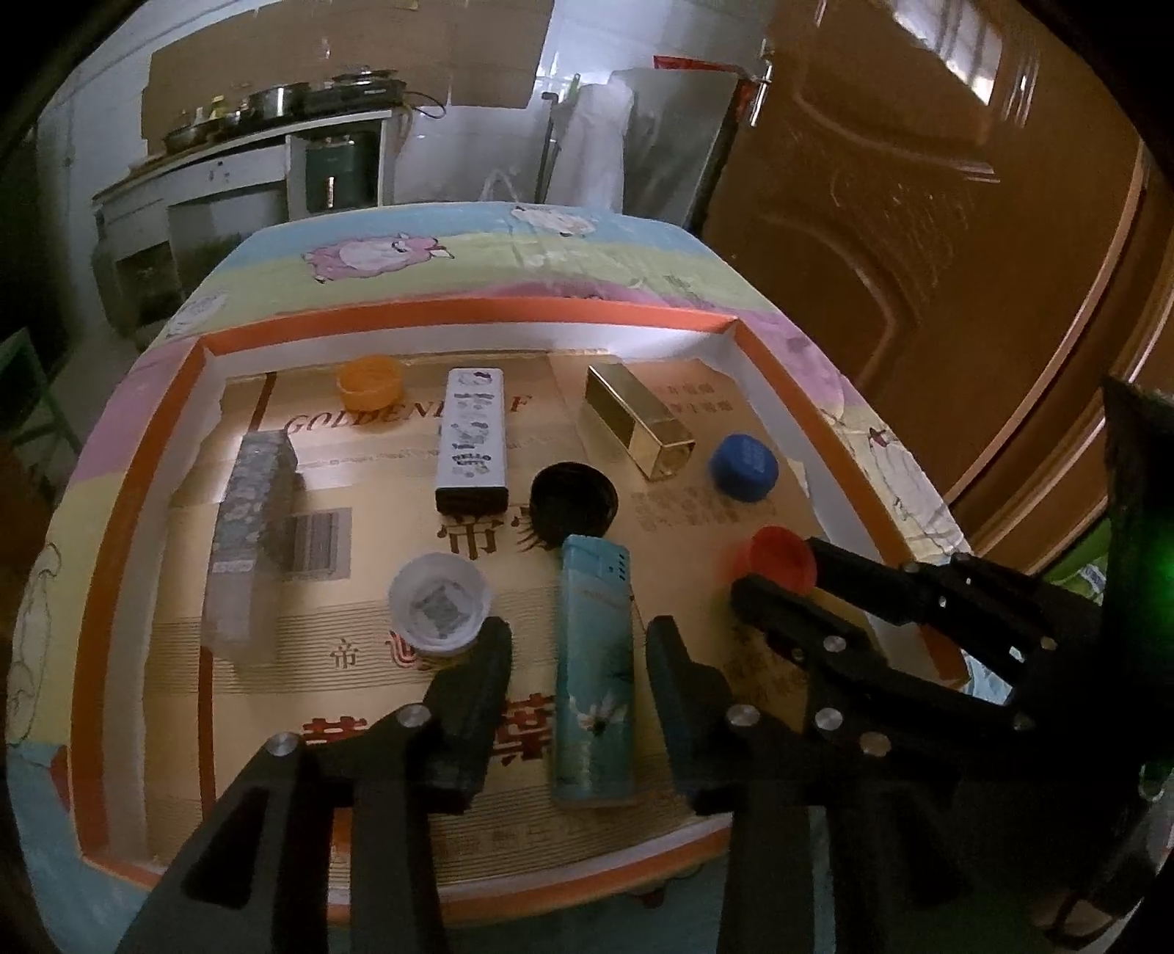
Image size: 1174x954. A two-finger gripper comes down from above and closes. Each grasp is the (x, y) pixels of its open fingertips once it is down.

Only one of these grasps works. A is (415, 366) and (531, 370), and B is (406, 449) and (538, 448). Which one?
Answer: B

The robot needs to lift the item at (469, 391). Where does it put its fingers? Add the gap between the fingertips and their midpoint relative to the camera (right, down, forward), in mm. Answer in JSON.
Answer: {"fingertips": [[415, 437], [531, 438]], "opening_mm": 46, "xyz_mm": [-43, -30, 174]}

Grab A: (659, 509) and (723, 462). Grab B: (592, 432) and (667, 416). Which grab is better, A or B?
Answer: B

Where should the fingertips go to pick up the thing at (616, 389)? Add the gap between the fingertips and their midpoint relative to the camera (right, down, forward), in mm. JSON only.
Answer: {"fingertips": [[584, 371], [691, 489]], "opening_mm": 82, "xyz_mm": [22, -39, 194]}

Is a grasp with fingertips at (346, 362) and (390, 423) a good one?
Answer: No

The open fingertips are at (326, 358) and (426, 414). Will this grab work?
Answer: No

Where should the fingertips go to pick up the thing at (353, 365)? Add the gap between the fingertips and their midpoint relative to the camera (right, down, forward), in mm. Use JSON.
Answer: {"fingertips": [[317, 400], [424, 377]], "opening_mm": 52, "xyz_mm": [-96, -57, 183]}

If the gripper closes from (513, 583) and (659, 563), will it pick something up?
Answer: Yes

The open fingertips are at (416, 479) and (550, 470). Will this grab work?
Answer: No

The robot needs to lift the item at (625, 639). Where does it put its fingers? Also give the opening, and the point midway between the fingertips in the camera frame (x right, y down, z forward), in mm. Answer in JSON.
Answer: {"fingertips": [[517, 627], [663, 619]], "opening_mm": 47, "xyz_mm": [4, 34, 135]}

